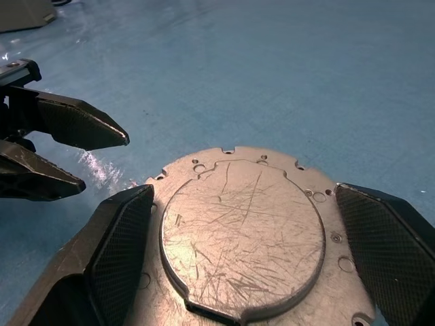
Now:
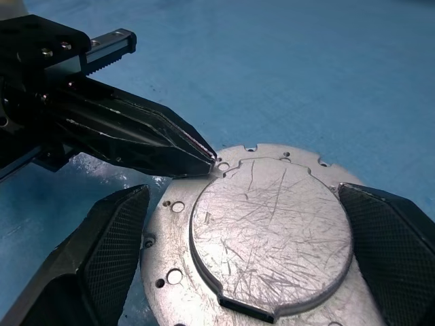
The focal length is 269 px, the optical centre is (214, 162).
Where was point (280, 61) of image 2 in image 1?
[268, 69]
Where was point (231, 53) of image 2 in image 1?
[220, 68]
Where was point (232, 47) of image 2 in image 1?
[222, 62]
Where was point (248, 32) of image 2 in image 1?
[237, 44]
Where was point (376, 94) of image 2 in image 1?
[364, 90]
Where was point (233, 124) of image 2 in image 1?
[222, 138]
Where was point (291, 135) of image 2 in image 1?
[278, 143]
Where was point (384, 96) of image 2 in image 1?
[373, 91]
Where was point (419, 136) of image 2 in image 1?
[409, 129]
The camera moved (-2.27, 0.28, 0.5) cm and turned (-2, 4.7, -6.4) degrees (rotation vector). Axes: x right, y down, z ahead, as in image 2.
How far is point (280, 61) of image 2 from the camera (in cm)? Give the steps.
In image 1: (268, 69)
Lens distortion: small
With the camera's turn undone = (268, 69) rotated by (2, -4.7, 6.4) degrees = (256, 65)
Parallax in x = 256 − 280 = -24 px
Pixels from centre = 256 − 214 = 42 px
Depth = (focal length × move right − pixels from centre × move ahead) / parallax = (269 × (-2.27) − 42 × 0.5) / (-24) = (-610.63 − 21) / (-24) = -631.63 / (-24) = 26.3 cm
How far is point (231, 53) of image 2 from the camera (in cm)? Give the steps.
In image 1: (220, 68)
Lens distortion: small
With the camera's turn undone = (220, 68) rotated by (2, -4.7, 6.4) degrees = (209, 57)
Parallax in x = 209 − 231 = -22 px
Pixels from centre = 209 − 214 = -5 px
Depth = (focal length × move right − pixels from centre × move ahead) / parallax = (269 × (-2.27) − (-5) × 0.5) / (-22) = (-610.63 − (-2.5)) / (-22) = -608.13 / (-22) = 27.6 cm
